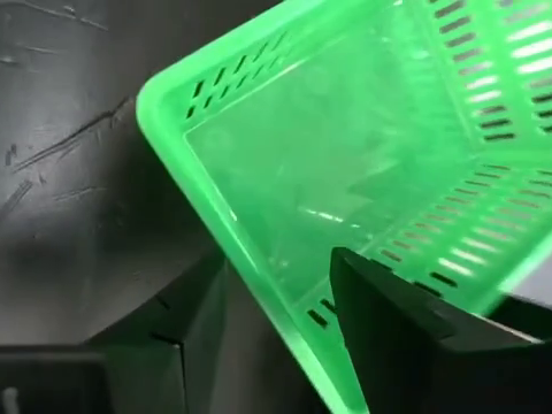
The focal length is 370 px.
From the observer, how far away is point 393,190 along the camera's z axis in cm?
18.2

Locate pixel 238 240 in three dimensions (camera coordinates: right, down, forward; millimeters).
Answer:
(-10, 9, 96)

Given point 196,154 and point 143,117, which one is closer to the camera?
point 143,117

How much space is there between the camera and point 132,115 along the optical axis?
0.134 m

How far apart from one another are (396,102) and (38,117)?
5.89 inches

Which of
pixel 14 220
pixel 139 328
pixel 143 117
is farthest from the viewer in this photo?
pixel 14 220

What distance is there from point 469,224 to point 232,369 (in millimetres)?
115

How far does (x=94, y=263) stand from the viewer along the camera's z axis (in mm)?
133

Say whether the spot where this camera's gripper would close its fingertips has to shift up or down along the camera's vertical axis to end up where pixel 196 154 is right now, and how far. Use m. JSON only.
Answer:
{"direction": "up", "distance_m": 0.039}

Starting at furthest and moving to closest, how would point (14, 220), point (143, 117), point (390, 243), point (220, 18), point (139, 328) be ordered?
point (390, 243)
point (220, 18)
point (14, 220)
point (143, 117)
point (139, 328)

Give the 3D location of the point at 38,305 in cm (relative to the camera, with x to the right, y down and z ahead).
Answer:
(-8.3, 3.5, 12.6)

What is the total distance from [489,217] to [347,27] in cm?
9.9

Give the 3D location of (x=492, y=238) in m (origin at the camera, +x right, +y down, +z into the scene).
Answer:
(0.080, 0.012, 0.143)

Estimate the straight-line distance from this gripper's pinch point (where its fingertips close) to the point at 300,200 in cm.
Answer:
5.8

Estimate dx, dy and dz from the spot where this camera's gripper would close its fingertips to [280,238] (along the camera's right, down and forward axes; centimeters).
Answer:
(-0.2, -0.5, 5.1)

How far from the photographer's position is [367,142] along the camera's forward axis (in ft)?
0.572

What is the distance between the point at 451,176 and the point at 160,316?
171 mm

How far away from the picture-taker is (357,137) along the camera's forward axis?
0.172 m

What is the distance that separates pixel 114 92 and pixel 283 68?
0.219ft

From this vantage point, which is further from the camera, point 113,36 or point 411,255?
point 411,255

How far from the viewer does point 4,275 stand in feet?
0.397

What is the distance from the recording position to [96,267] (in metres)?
0.133

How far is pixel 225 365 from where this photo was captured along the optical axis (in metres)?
0.156

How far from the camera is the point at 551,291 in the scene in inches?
9.35

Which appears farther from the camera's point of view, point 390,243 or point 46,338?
point 390,243

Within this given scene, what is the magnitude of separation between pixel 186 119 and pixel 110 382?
0.102 meters

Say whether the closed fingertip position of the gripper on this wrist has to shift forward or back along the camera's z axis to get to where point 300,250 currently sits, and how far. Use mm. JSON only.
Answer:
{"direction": "forward", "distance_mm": 55}
